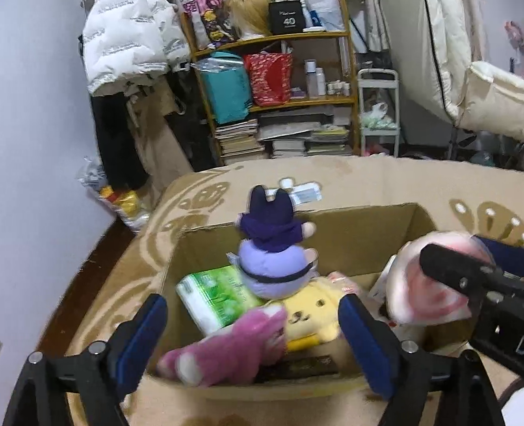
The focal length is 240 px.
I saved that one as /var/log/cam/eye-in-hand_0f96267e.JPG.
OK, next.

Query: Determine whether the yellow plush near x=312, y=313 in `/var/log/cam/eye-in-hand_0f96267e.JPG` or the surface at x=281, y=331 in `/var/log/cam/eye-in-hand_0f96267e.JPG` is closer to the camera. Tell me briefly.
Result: Should be the surface at x=281, y=331 in `/var/log/cam/eye-in-hand_0f96267e.JPG`.
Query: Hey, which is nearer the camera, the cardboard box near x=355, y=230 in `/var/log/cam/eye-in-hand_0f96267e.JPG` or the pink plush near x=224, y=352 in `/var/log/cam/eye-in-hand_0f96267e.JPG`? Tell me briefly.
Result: Pretty sure it's the pink plush.
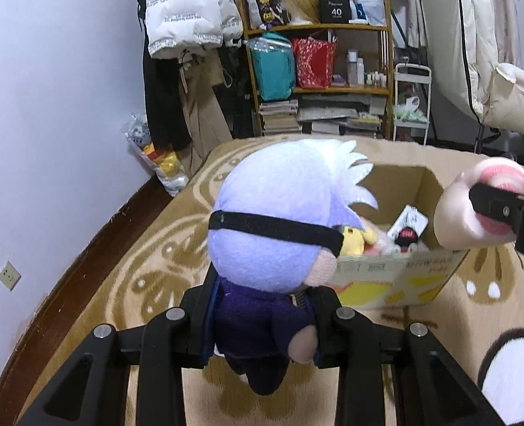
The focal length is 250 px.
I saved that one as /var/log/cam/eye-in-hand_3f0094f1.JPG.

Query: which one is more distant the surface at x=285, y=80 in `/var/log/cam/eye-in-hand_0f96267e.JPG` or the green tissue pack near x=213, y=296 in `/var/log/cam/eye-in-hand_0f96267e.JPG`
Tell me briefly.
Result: The surface at x=285, y=80 in `/var/log/cam/eye-in-hand_0f96267e.JPG` is the farther one.
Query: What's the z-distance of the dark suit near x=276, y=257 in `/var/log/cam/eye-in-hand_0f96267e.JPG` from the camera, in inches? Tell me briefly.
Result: The dark suit near x=276, y=257 in `/var/log/cam/eye-in-hand_0f96267e.JPG` sits about 7.7 in away.
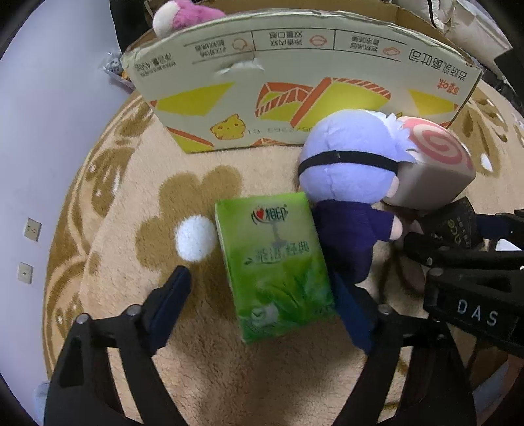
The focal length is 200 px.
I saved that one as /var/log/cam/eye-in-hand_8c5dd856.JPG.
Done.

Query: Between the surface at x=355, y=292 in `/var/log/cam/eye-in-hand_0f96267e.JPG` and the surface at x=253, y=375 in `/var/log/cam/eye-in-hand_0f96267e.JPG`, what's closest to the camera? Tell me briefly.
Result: The surface at x=253, y=375 in `/var/log/cam/eye-in-hand_0f96267e.JPG` is closest.
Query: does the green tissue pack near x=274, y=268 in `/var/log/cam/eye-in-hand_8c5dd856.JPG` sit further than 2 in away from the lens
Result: Yes.
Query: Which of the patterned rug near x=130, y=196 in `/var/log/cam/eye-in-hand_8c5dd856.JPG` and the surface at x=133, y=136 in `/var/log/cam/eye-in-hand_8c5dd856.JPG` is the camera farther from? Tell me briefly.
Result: Looks like the surface at x=133, y=136 in `/var/log/cam/eye-in-hand_8c5dd856.JPG`.
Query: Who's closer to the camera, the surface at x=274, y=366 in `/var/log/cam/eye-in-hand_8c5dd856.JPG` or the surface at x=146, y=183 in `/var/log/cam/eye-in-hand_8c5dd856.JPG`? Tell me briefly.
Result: The surface at x=274, y=366 in `/var/log/cam/eye-in-hand_8c5dd856.JPG`.
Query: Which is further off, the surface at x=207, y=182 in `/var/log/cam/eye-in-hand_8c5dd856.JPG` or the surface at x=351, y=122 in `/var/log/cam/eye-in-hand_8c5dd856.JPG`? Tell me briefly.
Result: The surface at x=207, y=182 in `/var/log/cam/eye-in-hand_8c5dd856.JPG`, I'd say.
